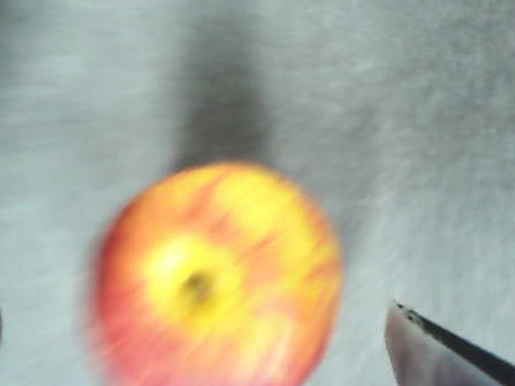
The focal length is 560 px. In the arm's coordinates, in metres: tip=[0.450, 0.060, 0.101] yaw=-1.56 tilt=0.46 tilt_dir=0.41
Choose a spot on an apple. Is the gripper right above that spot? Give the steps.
Apple: pixel (219, 277)
Where the gripper would land: (223, 326)
Offset right in the picture ≈ -0.001 m
Offset up in the picture ≈ 0.013 m
Picture right, in the arm's axes = (cos(yaw), sin(yaw)) = (cos(-1.56), sin(-1.56)) = (0.011, -1.000)
Picture up, in the arm's axes = (-sin(yaw), cos(yaw)) = (1.000, 0.011)
Move = offset right × picture right + offset up × picture up = -0.001 × (0.011, -1.000) + 0.013 × (1.000, 0.011) = (0.013, 0.001) m
New position = tip + move = (0.450, 0.060) + (0.013, 0.001) = (0.463, 0.061) m
Distance to move = √(0.013² + 0.001²) = 0.013 m
Lined up (within 0.02 m)? 0.013 < 0.02, so yes
